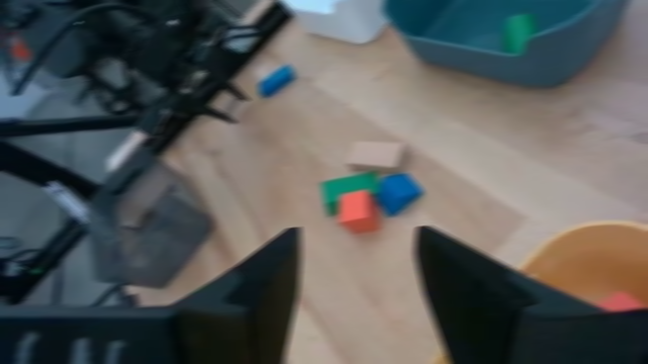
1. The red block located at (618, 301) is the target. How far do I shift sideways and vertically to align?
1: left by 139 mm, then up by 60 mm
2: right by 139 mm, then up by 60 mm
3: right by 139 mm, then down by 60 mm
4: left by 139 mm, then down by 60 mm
3
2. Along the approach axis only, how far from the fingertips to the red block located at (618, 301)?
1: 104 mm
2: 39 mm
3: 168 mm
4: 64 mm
2
